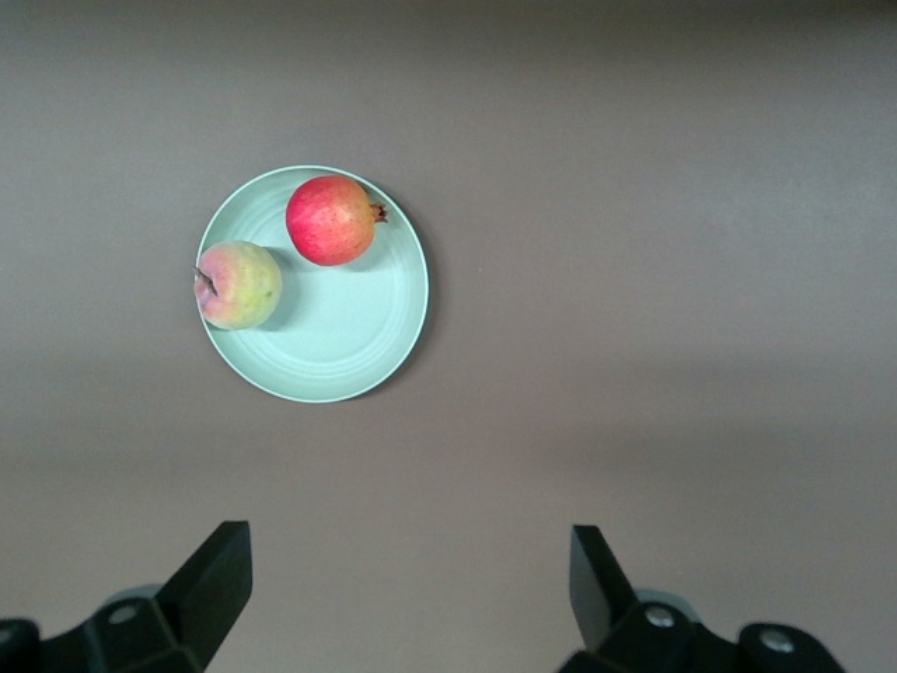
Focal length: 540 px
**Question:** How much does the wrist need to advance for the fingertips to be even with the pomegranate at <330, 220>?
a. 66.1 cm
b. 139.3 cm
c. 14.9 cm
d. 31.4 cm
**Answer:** d. 31.4 cm

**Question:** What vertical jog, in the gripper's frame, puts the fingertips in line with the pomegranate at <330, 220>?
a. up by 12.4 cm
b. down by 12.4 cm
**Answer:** a. up by 12.4 cm

